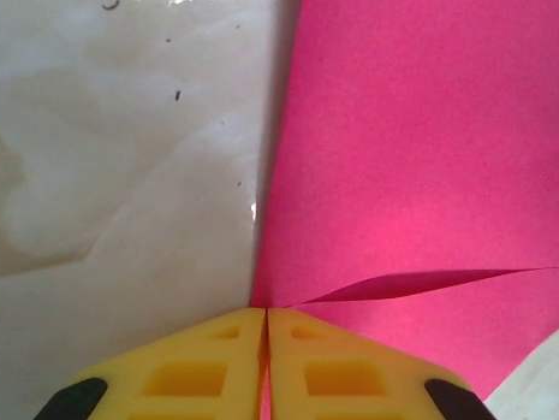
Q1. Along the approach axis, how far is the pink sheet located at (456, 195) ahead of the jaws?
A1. ~1 inch

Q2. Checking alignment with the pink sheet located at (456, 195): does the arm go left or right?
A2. right

